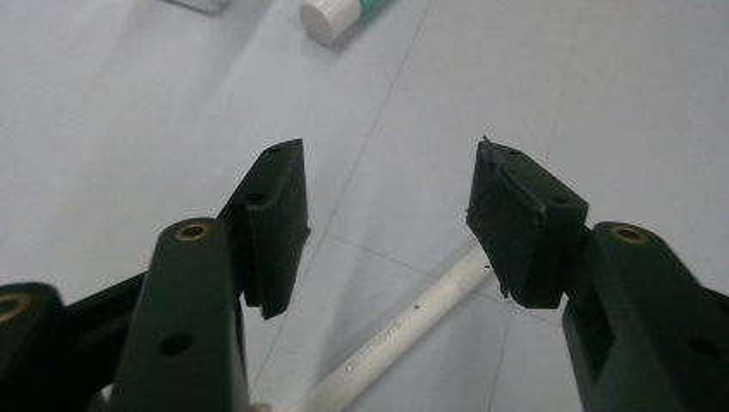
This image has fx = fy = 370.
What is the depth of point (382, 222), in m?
0.182
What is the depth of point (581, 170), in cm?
19.6
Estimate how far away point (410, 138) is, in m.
0.199
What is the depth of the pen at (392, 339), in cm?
15.7
